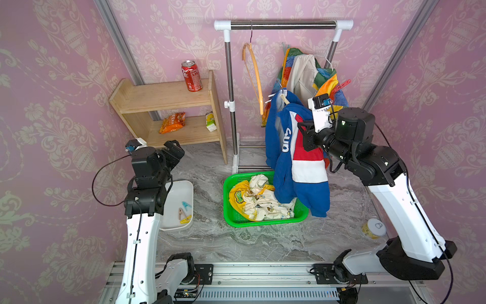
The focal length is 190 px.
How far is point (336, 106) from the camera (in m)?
0.683
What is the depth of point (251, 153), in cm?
116.4
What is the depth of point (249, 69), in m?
0.909
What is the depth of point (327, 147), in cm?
47.4
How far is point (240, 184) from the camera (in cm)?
95.2
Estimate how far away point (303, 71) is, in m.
0.764
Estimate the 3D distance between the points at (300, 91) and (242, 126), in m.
0.443
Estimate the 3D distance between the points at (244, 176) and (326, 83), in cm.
54.6
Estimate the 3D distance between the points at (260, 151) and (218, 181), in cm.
33.0
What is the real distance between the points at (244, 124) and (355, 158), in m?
0.839
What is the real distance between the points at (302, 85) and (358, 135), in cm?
49.3
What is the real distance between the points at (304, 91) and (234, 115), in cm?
32.3
